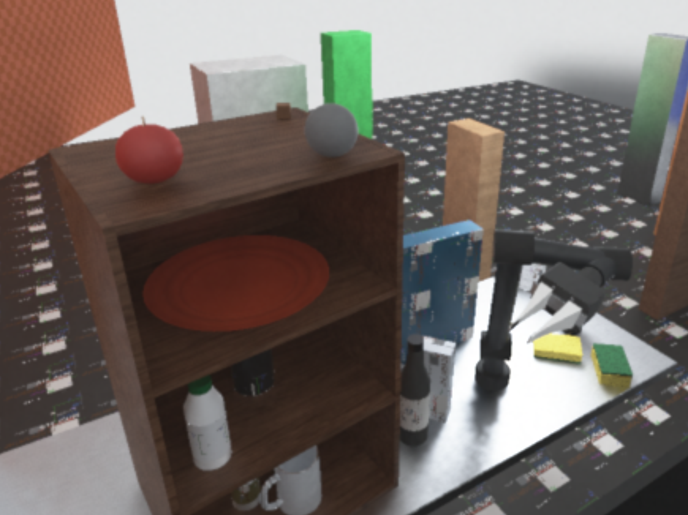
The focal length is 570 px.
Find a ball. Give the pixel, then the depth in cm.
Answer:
[331, 130], 67.1 cm

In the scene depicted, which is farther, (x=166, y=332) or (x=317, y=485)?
(x=317, y=485)

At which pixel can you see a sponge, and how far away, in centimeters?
(611,365), 121.6 centimeters

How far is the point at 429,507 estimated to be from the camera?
3.286ft

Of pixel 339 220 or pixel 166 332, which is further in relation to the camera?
pixel 339 220

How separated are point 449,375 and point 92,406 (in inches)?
62.97

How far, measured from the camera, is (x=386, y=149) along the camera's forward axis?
73.7cm

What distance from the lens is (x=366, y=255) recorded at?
2.830 feet

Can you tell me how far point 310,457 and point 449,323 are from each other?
0.48 m

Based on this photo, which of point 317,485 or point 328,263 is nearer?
point 328,263

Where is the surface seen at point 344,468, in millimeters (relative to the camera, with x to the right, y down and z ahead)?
(3, 381, 1056)

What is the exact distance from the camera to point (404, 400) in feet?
3.47

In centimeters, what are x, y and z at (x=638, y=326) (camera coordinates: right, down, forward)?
(131.4, 31.0, 245.4)

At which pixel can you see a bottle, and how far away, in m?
(415, 395), 1.041 m

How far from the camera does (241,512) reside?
0.99 meters

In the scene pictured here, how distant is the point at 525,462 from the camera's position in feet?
6.11

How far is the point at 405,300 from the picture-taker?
4.052 feet

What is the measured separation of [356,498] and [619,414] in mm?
1415

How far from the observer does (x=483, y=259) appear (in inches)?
103.95

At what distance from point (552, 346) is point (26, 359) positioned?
6.958 ft
